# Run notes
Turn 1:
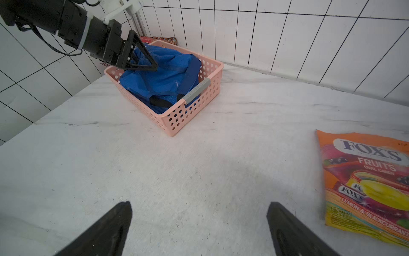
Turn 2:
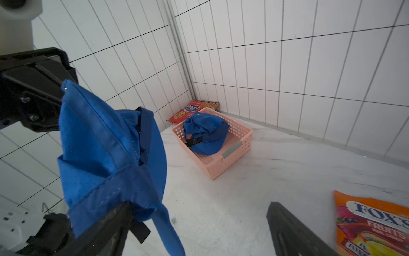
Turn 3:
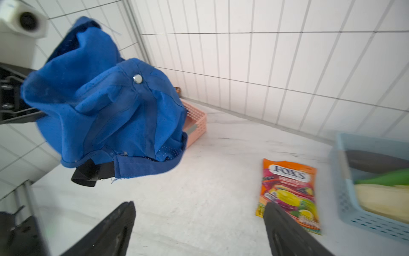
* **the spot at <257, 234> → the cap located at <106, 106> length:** 15.9 inches
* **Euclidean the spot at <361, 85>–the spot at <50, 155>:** 44.4 inches
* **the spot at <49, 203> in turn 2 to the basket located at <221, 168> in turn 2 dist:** 28.8 inches
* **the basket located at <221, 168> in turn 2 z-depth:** 18.8 inches
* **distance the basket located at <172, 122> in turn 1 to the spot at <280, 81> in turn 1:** 13.0 inches
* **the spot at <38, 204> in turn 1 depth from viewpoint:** 11.7 inches
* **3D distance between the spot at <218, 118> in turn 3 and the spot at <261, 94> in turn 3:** 7.9 inches
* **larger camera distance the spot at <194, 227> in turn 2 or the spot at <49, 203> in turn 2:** the spot at <49, 203> in turn 2
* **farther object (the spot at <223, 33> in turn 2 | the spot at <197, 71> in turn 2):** the spot at <197, 71> in turn 2
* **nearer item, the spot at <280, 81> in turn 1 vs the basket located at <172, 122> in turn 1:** the basket located at <172, 122> in turn 1
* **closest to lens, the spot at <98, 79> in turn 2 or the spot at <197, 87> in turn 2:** the spot at <98, 79> in turn 2
